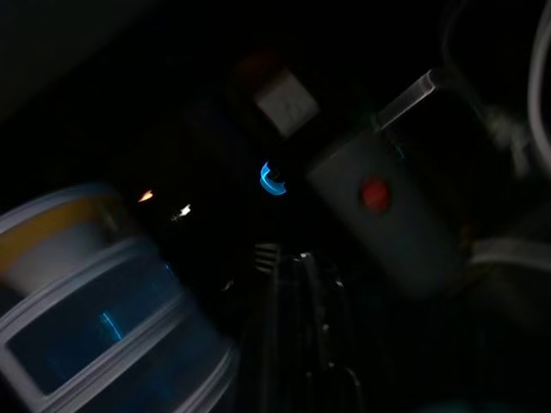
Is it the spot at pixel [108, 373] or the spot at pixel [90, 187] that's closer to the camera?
The spot at pixel [108, 373]

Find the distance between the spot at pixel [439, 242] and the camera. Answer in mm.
Roughly 478 mm

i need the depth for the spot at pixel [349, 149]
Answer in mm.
Roughly 469 mm

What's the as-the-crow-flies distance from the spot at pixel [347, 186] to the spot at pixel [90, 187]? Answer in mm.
Roughly 345 mm

